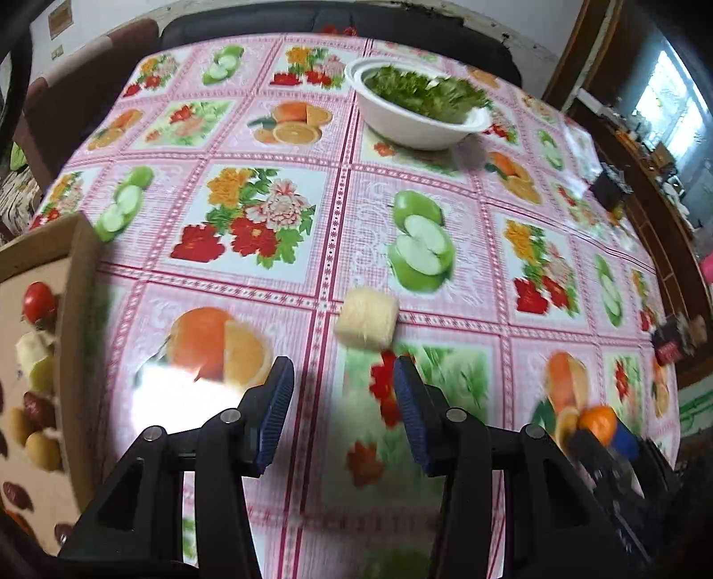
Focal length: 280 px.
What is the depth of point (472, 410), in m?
0.138
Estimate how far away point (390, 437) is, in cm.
12.8
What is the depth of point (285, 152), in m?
0.210
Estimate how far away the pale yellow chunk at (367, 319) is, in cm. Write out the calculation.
Physical span ≈ 2.6 cm
Endpoints: (340, 313), (395, 325)
Apparent span = √((395 - 340)² + (325 - 313)²) = 56 px
Distance = focal length · physical span / apparent span = 280 · 2.6 / 56 = 13.0 cm
